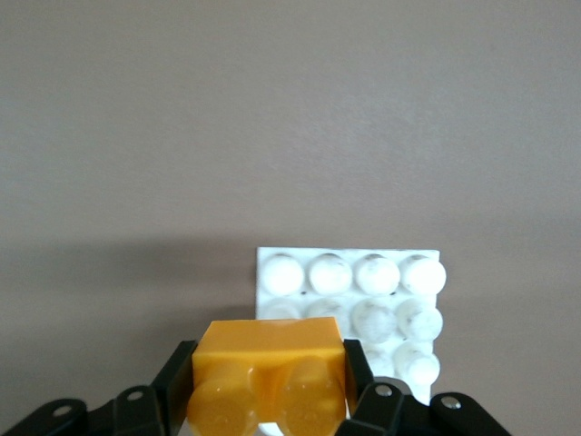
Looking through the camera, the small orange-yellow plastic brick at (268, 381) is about fourteen centimetres away.
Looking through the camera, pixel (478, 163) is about twenty-five centimetres away.
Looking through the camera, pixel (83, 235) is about twenty-three centimetres away.
